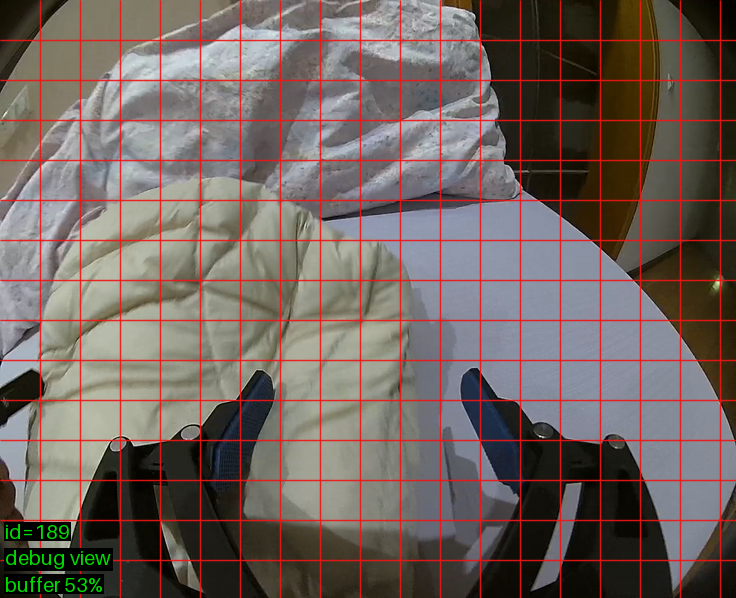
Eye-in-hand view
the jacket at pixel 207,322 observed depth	4.5 in.
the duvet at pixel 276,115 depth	10.3 in.
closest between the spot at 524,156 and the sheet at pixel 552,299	The sheet at pixel 552,299.
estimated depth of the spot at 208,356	4.3 in.
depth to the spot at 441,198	13.9 in.
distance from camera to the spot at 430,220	12.3 in.
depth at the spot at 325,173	11.3 in.
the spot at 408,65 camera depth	10.1 in.
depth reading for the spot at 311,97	10.5 in.
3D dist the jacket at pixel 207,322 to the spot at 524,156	45.2 in.
